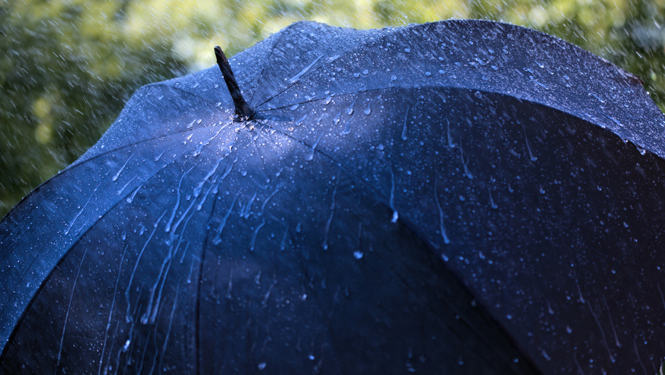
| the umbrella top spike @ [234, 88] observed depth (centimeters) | 69.6 |
